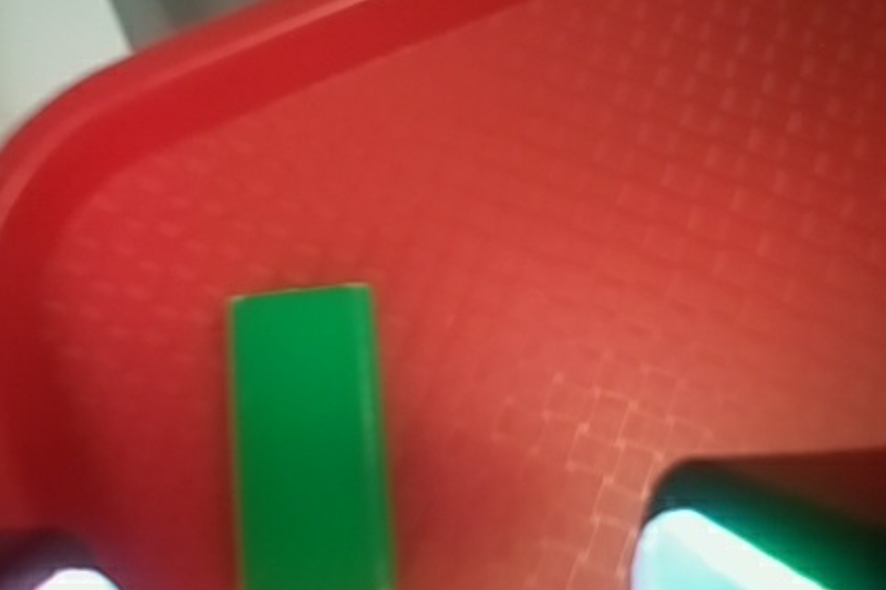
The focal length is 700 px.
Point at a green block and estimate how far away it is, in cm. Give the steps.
Pixel: (309, 447)
Endpoints: (233, 452), (385, 442)
Span in the image = sqrt((385 - 233)**2 + (452 - 442)**2) = 152 px
Physical span ~ 2.9 cm
Distance from the camera = focal length * physical span / span in the image = 700 * 2.9 / 152 = 13.4 cm
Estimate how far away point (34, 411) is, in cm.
14.4
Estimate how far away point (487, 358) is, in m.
0.150
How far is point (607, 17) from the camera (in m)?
0.167
